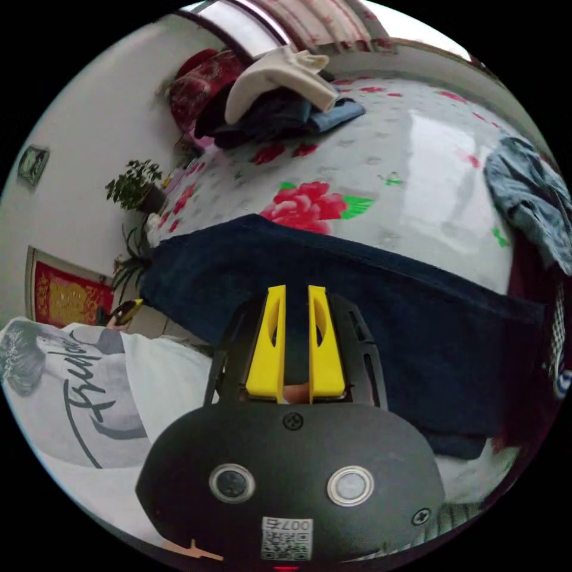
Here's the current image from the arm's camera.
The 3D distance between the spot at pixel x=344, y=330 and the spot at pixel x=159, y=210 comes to 1296 millimeters.
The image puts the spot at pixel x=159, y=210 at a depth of 846 millimeters.
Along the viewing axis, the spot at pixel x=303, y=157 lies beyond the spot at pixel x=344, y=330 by 303 millimeters.
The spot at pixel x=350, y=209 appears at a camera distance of 278 millimeters.
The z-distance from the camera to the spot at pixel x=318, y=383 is 61 millimeters.
